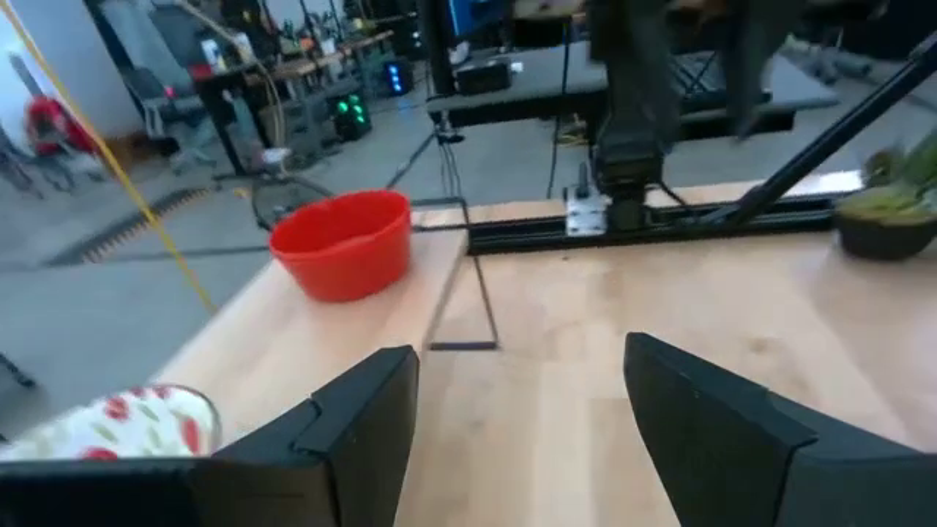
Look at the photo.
Prompt: Before grasping the red mini bowl @ (x=343, y=226), does the gripper need to go left?
Response: yes

Prompt: What distance separates the red mini bowl @ (x=343, y=226) from the camera? A rough figure will do.
Response: 44 cm

